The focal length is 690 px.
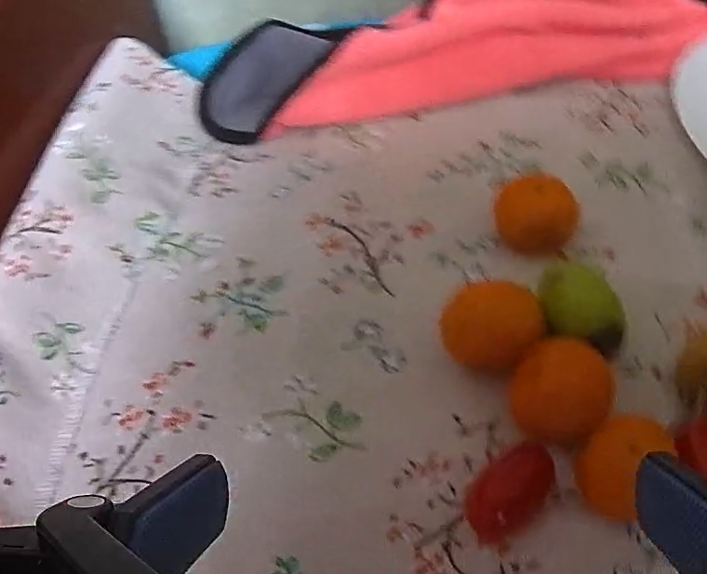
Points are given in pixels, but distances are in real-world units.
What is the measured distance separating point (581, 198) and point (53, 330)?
0.225 meters

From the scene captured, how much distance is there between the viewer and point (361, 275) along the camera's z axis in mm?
268

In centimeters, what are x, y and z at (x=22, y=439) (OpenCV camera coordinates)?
(-12.3, 5.5, 23.1)

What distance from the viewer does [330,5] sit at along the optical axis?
1.463ft

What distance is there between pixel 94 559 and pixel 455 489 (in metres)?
0.139

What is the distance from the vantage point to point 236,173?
340 millimetres

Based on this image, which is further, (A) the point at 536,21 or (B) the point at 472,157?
(A) the point at 536,21

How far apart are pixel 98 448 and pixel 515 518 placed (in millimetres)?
149

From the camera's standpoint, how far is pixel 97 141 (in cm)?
32.1

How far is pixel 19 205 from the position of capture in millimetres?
294

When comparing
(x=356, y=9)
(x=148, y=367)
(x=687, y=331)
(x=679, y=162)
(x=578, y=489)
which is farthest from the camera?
(x=356, y=9)

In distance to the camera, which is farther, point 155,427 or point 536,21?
point 536,21

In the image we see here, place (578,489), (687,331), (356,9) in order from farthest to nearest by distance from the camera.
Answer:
(356,9)
(687,331)
(578,489)

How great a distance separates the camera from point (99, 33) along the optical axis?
37.1cm

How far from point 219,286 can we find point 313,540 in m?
0.119

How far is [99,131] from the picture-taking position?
324 millimetres

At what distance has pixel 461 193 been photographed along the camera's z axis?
29.4 centimetres

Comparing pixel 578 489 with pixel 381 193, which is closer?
pixel 578 489

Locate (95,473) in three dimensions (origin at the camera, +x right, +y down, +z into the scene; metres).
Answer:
(-0.093, 0.065, 0.231)

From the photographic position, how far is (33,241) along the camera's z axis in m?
0.272

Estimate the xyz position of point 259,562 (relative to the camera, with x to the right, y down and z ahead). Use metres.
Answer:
(-0.030, 0.082, 0.197)

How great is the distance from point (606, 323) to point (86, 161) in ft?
0.789

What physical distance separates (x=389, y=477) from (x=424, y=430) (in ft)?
0.065
